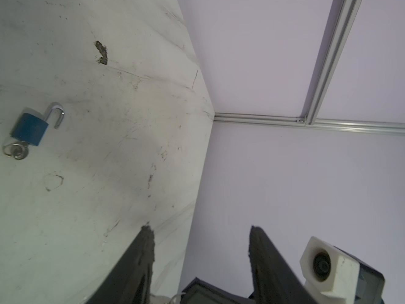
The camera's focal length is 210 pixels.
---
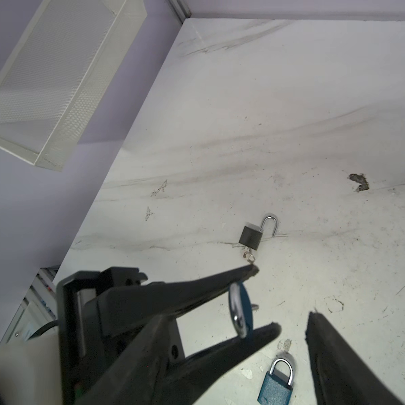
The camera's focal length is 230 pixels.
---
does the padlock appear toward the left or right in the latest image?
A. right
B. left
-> A
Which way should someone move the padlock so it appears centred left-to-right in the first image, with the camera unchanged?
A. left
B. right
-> B
